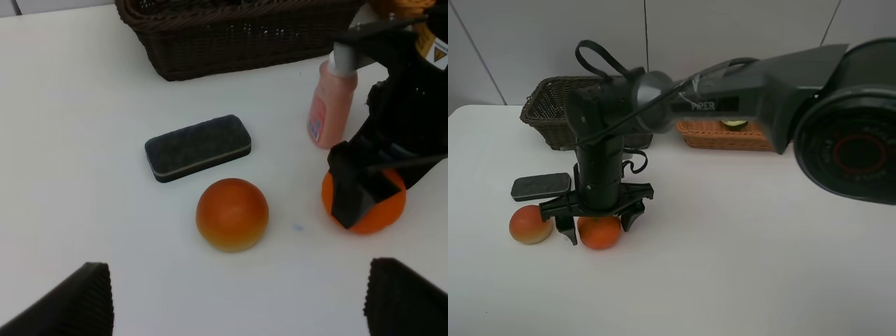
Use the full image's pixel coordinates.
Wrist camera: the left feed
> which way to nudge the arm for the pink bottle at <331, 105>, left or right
right
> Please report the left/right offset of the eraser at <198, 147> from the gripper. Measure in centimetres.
left: 3.3
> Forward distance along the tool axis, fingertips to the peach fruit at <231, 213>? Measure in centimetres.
22.9
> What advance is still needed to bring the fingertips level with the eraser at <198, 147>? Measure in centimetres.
32.8
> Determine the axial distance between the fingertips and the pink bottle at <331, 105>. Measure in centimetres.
31.3
